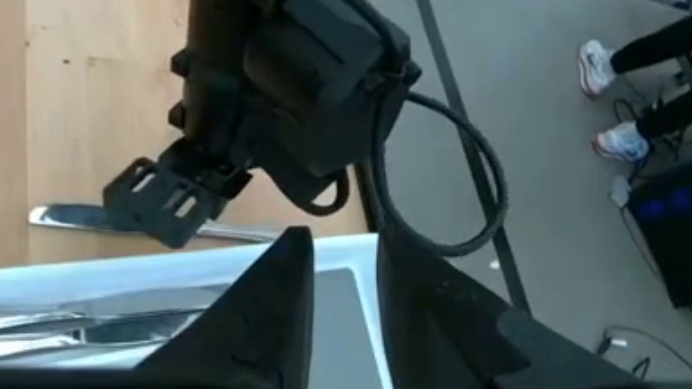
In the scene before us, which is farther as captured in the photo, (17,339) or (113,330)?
(113,330)

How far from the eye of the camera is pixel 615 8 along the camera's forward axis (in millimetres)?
3104

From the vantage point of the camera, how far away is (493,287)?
6.119 feet

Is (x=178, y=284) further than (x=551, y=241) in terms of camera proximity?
No

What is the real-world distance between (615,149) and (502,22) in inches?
27.65

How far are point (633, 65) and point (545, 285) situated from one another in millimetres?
1248

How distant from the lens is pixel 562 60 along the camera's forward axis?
261.4 centimetres

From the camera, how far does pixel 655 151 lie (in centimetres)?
268.7

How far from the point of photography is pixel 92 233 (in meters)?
0.42

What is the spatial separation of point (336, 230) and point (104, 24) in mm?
279

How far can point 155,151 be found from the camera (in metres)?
0.47

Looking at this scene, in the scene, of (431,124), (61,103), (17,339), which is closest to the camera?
(17,339)

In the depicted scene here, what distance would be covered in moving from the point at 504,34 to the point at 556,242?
902mm

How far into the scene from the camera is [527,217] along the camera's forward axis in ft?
6.82

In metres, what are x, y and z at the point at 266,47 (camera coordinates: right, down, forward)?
(-0.037, -0.068, 0.264)

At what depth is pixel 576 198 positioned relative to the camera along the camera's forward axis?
2.27 metres

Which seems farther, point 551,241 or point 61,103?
point 551,241

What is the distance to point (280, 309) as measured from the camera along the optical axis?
72 millimetres

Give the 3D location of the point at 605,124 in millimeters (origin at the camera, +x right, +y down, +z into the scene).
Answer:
(1106, -306, 2598)

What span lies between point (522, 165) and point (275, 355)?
2217mm

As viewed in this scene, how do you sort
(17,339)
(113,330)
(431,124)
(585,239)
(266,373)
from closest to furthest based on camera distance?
1. (266,373)
2. (17,339)
3. (113,330)
4. (431,124)
5. (585,239)

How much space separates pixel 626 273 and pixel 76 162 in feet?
7.26

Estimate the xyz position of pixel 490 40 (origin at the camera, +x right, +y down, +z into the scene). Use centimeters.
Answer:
(57.8, -62.7, 238.0)
